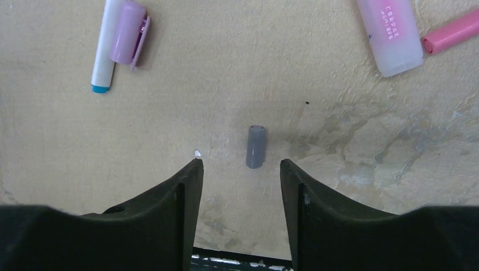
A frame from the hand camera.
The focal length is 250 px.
(1) sideways move needed to align with the white pen?
Solution: For the white pen: 10.6 cm to the left.
(2) How much approach distance remains between the fingertips and the purple cap at (134,21)?
Solution: Approx. 7.6 cm.
(3) Is the dark grey pen cap at (256,134) leftward or rightward of the gripper?
Solution: Easy: right.
